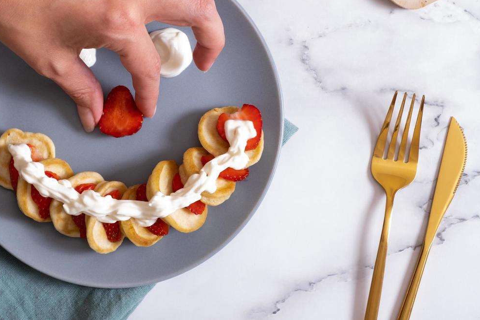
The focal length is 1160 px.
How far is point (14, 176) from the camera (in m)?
0.794
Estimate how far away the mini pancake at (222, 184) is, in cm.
79.2
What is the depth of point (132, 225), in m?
0.785
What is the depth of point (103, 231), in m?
0.788
